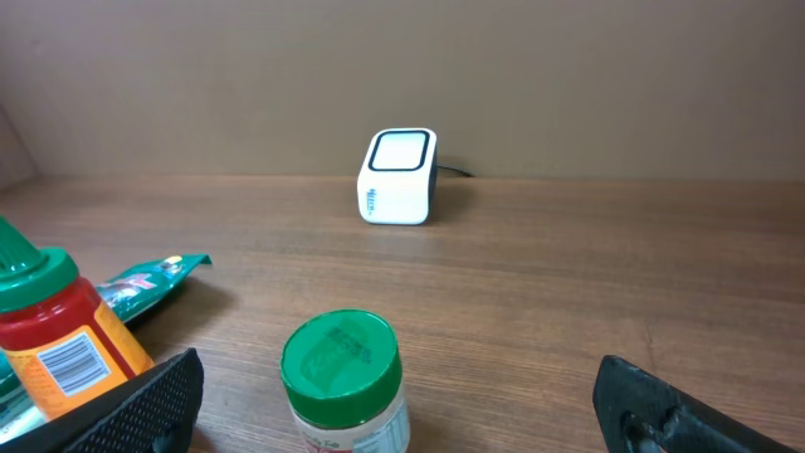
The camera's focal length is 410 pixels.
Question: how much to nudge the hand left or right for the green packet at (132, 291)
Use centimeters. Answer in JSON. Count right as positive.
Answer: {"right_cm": -24.4}

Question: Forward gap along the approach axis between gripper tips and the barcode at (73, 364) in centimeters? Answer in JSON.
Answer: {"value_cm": 11.9}

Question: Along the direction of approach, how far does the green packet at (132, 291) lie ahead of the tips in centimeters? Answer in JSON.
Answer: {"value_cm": 23.7}

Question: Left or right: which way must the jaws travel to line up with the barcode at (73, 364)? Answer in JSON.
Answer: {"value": "left"}

